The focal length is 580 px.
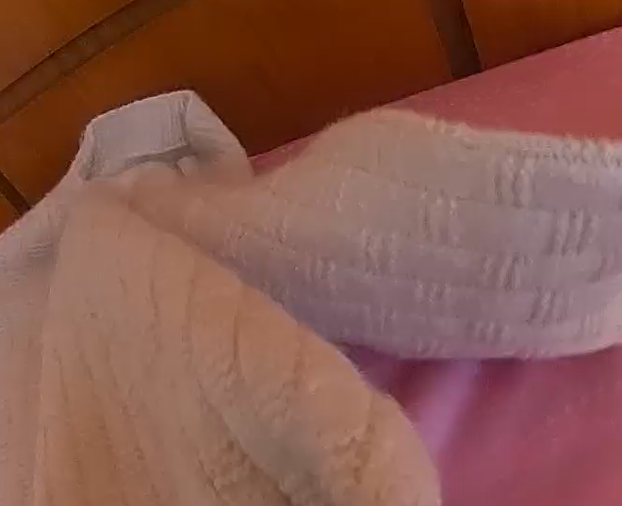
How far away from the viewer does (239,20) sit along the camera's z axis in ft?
1.547

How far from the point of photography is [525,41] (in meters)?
0.476

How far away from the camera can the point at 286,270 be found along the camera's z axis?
0.225 metres

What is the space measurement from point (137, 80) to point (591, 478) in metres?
0.473

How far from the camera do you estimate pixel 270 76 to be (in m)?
0.505

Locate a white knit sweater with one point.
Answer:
(150, 410)

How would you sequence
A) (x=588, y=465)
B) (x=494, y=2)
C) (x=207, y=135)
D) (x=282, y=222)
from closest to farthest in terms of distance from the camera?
(x=588, y=465) < (x=282, y=222) < (x=207, y=135) < (x=494, y=2)

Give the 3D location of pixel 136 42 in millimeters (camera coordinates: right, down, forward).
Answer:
(-154, -188, 475)

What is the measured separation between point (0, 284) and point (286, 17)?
0.309 metres

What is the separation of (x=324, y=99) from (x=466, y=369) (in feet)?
1.172

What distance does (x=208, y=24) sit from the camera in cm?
47.2

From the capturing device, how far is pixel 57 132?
517mm

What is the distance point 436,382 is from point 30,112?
464mm

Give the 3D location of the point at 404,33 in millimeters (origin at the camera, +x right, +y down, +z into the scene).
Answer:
(77, -196, 486)

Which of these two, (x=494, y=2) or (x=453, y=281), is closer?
(x=453, y=281)

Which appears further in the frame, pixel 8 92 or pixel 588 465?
pixel 8 92

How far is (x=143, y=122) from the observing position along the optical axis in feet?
1.211

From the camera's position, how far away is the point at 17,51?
46.2 cm
